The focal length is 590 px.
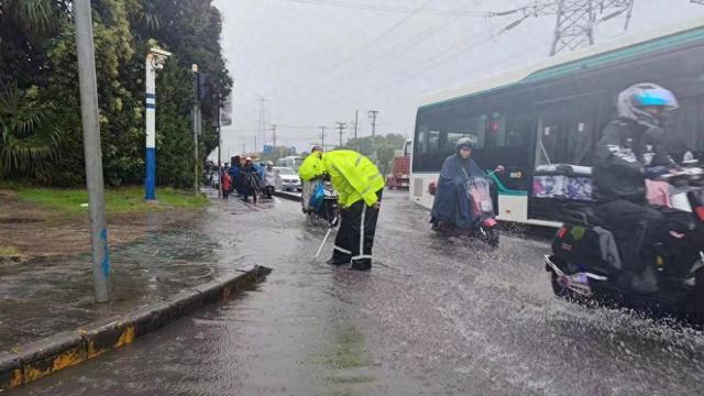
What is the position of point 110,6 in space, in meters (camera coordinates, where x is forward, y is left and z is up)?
(14.75, 6.03, 4.79)

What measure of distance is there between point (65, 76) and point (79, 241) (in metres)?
7.38

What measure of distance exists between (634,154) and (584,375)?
6.66 ft

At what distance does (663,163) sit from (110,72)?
43.5 ft

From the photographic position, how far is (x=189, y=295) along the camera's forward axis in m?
5.13

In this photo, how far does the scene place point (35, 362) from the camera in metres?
3.58

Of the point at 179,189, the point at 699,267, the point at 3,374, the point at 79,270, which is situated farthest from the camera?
the point at 179,189

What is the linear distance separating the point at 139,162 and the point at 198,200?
6.11ft

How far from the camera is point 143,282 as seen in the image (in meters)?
5.69

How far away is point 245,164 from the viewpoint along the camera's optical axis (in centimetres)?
1934

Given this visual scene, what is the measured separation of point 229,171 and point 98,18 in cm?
888

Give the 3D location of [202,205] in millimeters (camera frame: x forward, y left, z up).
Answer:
(15758, 3976, -191)

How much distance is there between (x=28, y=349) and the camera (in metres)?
3.62

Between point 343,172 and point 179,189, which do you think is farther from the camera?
point 179,189

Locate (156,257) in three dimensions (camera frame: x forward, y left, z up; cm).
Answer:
(719, 238, -73)

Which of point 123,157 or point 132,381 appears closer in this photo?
point 132,381

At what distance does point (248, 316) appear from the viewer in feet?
16.8

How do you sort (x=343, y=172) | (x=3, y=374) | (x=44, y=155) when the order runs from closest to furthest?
(x=3, y=374), (x=343, y=172), (x=44, y=155)

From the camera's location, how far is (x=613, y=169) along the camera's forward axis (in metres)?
4.92

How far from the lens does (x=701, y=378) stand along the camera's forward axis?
3662 mm

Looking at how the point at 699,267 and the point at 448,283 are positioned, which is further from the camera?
the point at 448,283

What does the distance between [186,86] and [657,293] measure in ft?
59.0

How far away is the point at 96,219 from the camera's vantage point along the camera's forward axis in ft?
15.6
